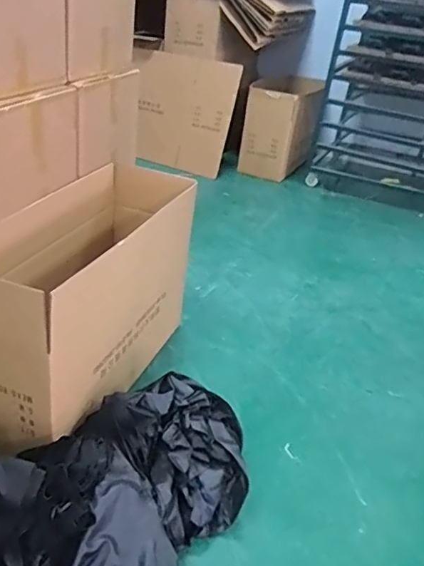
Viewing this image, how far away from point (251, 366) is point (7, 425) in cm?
81.4

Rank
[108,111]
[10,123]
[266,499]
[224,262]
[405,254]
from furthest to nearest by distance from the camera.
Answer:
[405,254]
[224,262]
[108,111]
[266,499]
[10,123]

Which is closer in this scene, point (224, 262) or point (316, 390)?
point (316, 390)

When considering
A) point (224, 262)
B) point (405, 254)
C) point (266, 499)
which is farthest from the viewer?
point (405, 254)

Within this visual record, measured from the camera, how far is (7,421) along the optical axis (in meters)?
1.185

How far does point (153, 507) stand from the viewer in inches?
42.18

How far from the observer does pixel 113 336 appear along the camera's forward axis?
1.321 metres

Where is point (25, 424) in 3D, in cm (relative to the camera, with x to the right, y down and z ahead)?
(-42.2, 31.6, 116.6)

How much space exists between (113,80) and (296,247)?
1178mm

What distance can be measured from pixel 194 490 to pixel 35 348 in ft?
1.521

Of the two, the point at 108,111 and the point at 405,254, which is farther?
the point at 405,254

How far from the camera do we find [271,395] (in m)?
1.637

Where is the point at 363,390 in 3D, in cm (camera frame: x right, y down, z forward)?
(45.7, 32.7, 169.2)

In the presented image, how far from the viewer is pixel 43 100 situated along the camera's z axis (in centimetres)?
126.8

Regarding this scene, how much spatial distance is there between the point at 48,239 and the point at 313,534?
970 millimetres

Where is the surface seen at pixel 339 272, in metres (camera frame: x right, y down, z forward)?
(0.524, -0.047, 2.272)

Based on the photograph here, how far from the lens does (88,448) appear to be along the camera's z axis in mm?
1089

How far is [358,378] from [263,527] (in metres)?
0.662

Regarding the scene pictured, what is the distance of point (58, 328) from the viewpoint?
1048 millimetres

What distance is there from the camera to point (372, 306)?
208.0cm

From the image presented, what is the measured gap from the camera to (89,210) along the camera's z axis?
61.99 inches

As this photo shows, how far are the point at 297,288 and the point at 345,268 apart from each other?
1.018ft

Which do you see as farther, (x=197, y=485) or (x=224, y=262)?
(x=224, y=262)
